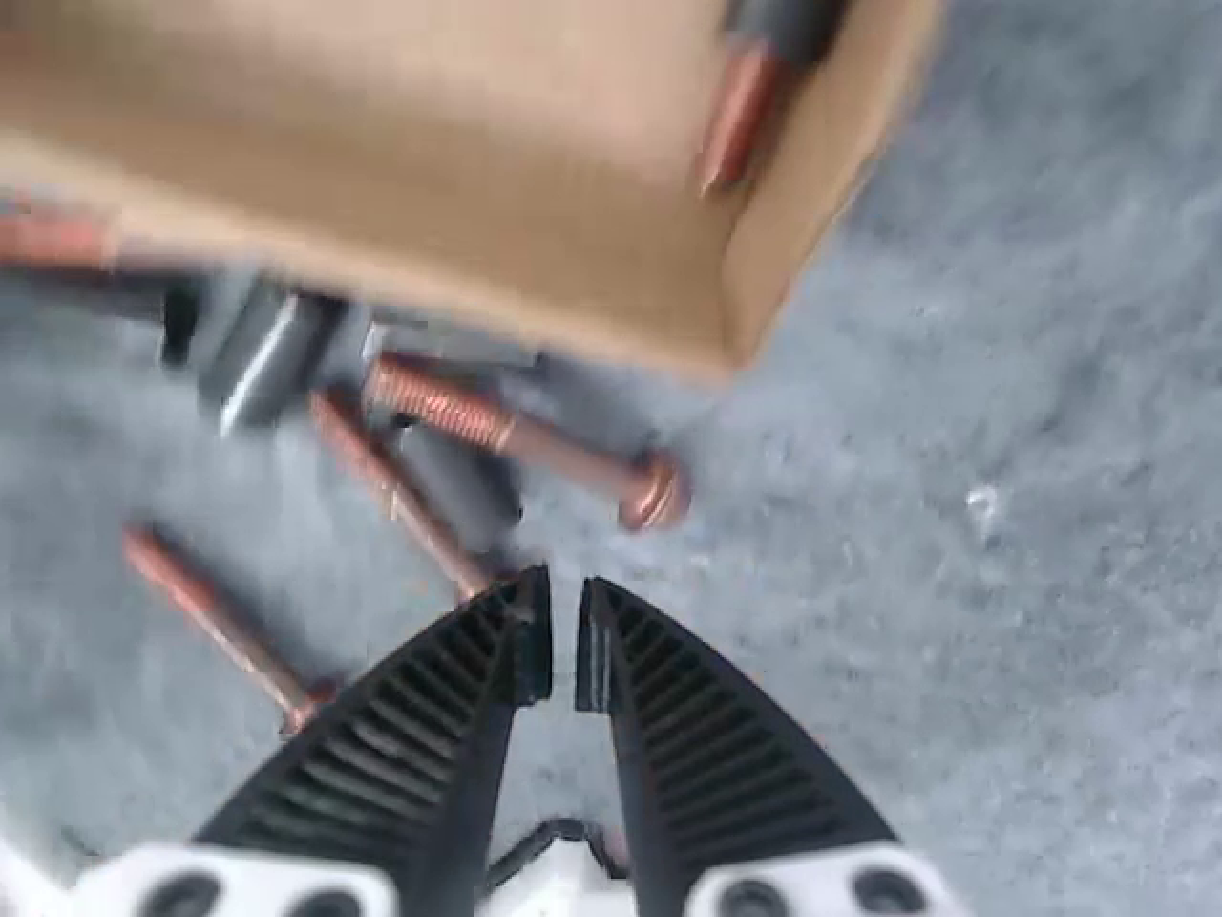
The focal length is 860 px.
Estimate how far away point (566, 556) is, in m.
0.213
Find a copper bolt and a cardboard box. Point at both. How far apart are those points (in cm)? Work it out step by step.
Copper bolt: at (652, 488), depth ≈ 18.8 cm
Cardboard box: at (478, 161), depth ≈ 16.6 cm
Gap in the image plane ≈ 7.2 cm
Depth gap = 18.8 - 16.6 = 2.2 cm
Total distance = √(gap in the image plane² + depth gap²) = √(7.2² + 2.2²) = 7.5 cm
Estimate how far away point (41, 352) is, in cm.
18.8
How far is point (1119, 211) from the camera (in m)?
0.171
